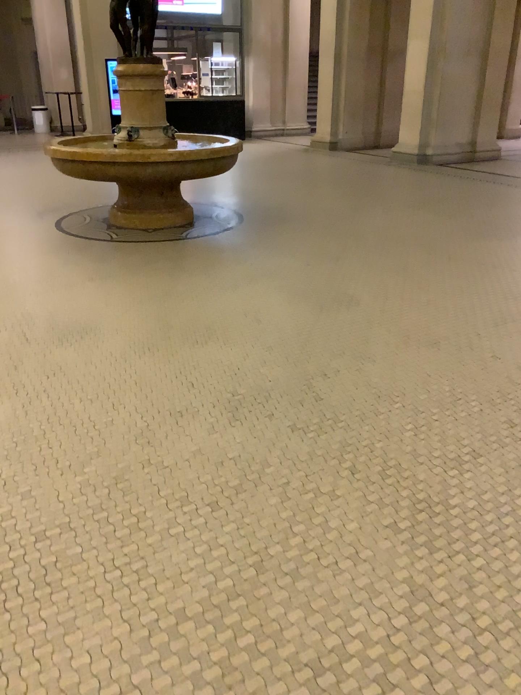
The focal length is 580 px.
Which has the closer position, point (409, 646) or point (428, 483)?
point (409, 646)

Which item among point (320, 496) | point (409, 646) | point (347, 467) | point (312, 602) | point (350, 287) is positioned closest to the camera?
point (409, 646)

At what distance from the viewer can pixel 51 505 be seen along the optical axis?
6.55 ft

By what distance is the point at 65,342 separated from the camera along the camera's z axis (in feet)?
10.7

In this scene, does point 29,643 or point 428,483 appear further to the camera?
point 428,483

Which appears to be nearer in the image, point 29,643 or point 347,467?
point 29,643

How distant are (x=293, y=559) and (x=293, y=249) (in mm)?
3521

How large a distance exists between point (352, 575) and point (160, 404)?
1229 millimetres

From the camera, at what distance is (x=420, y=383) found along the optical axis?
281 centimetres

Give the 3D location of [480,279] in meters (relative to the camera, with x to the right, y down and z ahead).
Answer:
(1.62, -0.44, 4.23)

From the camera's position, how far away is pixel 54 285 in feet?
13.7

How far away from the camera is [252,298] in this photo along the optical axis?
390cm

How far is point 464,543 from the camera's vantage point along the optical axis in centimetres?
184

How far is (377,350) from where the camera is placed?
3148 millimetres

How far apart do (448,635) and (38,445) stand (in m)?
1.65

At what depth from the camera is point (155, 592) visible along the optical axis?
1.66 meters

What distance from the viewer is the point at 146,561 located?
1.76m

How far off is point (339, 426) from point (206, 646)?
1.15m

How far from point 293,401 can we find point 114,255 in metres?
2.78

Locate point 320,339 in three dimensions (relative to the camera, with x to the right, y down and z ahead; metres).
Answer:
(0.35, 0.00, 3.28)

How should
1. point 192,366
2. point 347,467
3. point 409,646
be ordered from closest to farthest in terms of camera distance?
point 409,646, point 347,467, point 192,366

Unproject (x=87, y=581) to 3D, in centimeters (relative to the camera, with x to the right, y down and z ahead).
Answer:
(-51, 71, 169)

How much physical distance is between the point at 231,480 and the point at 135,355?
3.89ft
